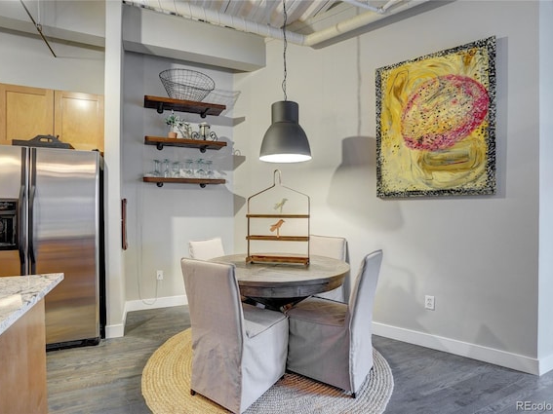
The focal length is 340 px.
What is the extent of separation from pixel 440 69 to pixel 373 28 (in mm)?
825

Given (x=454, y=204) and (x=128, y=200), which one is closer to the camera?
(x=454, y=204)

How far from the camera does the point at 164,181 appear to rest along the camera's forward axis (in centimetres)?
394

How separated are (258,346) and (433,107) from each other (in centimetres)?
231

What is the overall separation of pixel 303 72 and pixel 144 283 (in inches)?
119

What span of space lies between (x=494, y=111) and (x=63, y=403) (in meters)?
3.51

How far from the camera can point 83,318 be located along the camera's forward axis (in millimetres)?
2889

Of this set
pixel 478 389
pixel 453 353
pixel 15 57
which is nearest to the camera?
pixel 478 389

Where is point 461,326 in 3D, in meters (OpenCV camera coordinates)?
(1.47, 0.95, 2.77)

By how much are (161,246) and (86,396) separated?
83.4 inches

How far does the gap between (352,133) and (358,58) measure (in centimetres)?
72

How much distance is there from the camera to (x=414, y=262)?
3011mm

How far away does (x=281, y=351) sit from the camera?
7.48 ft

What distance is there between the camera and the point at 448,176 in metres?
2.79

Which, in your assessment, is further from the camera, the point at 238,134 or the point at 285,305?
the point at 238,134

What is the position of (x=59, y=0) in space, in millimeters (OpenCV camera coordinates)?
(-2090, -1986, 3232)

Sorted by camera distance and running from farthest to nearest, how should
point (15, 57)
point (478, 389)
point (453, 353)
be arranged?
point (15, 57), point (453, 353), point (478, 389)

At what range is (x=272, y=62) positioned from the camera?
411 cm

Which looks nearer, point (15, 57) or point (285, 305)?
point (285, 305)

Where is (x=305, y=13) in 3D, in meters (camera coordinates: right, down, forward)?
(0.30, -2.03, 3.59)

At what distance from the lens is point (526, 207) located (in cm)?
248

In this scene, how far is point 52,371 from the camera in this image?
2415mm

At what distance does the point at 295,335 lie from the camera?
2360 millimetres
